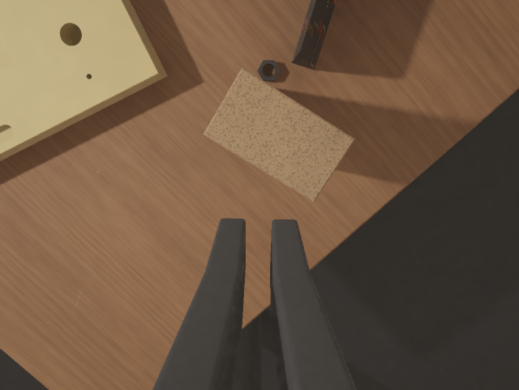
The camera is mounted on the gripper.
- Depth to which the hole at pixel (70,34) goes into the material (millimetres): 20
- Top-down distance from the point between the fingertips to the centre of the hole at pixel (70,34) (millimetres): 176
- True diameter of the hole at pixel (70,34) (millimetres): 17
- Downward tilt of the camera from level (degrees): 78
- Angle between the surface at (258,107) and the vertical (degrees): 90
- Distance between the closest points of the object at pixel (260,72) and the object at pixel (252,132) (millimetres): 8
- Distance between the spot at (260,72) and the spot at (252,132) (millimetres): 163
